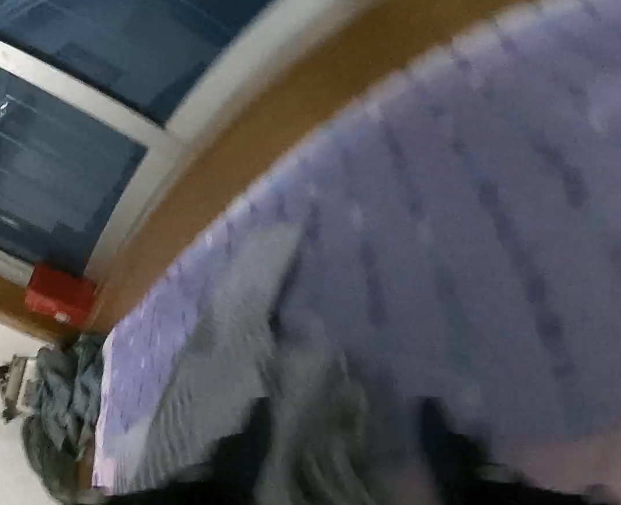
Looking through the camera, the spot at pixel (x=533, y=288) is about 142 millimetres away.
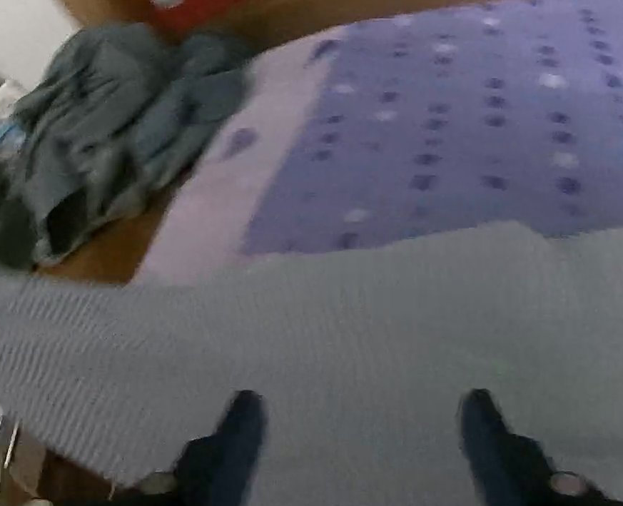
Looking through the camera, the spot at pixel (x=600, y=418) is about 129 millimetres away.
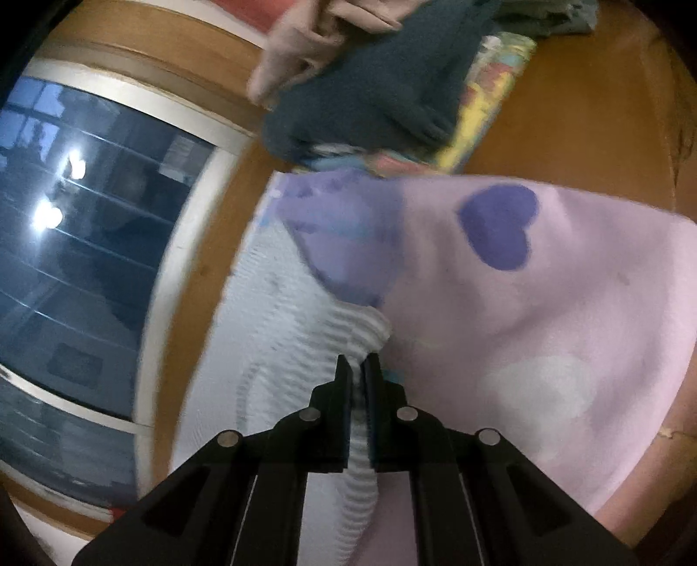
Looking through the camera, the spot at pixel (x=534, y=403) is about 85 millimetres away.
